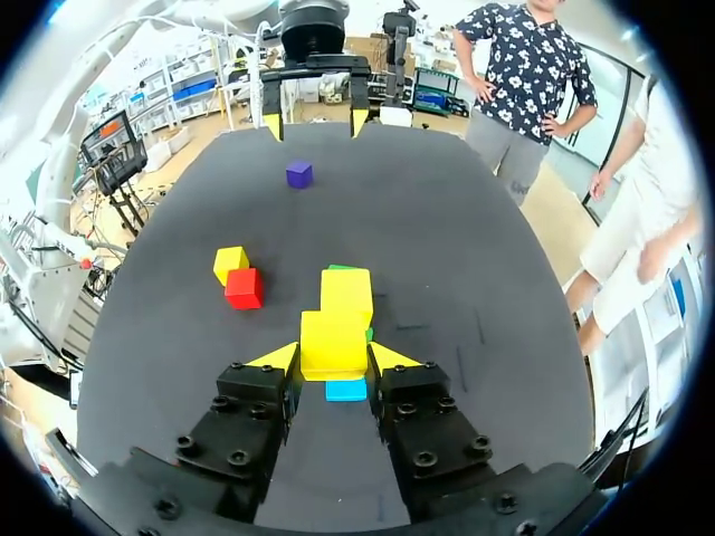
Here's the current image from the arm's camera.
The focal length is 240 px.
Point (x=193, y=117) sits ten feet from the camera.
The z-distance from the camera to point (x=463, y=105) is ten feet.
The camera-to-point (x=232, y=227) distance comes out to one foot.
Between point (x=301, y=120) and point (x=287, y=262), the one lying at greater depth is point (x=301, y=120).
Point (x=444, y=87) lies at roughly nine feet from the camera.
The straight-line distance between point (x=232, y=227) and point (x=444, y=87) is fourteen feet.
